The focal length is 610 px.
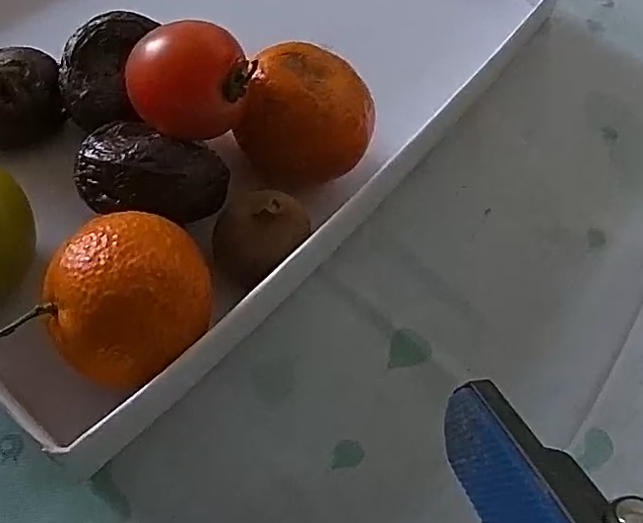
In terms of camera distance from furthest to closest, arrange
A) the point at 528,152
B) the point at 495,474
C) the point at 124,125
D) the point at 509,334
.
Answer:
the point at 528,152
the point at 509,334
the point at 124,125
the point at 495,474

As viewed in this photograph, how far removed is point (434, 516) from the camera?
0.465ft

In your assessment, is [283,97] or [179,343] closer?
[179,343]

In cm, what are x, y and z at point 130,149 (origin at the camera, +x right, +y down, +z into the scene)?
(-4.6, -2.7, 14.1)

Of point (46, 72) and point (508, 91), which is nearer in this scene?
point (46, 72)

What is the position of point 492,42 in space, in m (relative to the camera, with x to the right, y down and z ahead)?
(0.077, -0.091, 0.243)

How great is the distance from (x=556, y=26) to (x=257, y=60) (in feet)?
0.583

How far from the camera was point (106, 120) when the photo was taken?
16.0cm

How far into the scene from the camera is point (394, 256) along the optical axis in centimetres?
18.0

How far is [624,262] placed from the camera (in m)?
0.194

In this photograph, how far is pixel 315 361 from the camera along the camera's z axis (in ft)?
0.520

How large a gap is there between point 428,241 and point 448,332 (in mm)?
30

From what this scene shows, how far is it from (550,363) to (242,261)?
9.6 centimetres

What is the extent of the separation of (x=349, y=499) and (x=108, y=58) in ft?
0.450

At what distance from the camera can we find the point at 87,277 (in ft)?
0.388

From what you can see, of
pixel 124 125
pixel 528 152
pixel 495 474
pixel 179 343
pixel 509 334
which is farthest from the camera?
pixel 528 152

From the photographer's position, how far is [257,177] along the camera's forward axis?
173 millimetres

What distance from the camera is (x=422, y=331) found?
0.169 m

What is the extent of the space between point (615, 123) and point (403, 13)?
103mm

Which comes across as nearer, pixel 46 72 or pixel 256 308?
pixel 256 308

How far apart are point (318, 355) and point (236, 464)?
3.6 centimetres

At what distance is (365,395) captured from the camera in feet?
0.511

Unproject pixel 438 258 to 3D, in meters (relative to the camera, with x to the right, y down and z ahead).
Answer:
(0.036, -0.001, 0.182)
